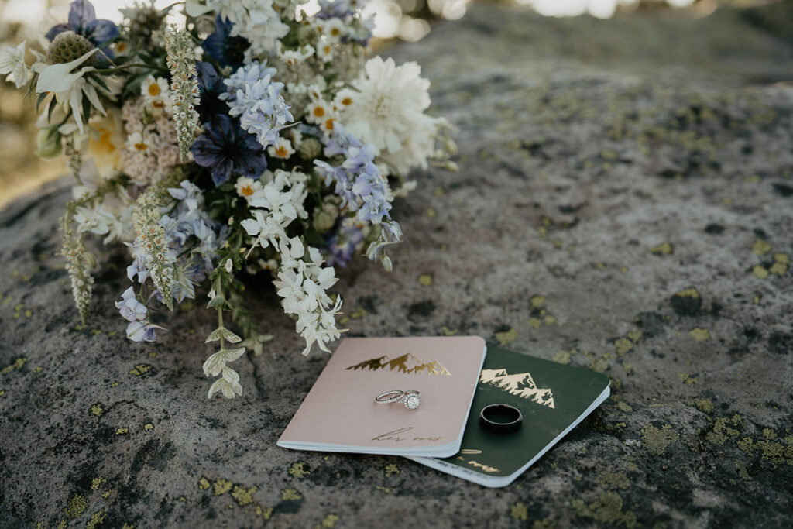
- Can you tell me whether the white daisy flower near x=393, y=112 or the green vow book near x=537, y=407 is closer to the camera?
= green vow book
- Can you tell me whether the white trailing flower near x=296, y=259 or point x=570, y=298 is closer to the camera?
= white trailing flower near x=296, y=259
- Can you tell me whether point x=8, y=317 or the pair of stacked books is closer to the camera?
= pair of stacked books
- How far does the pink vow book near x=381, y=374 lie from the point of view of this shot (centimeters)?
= 41.6
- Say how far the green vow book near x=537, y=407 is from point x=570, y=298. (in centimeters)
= 13.2
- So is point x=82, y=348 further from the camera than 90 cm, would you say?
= no
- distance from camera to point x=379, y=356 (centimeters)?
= 43.2
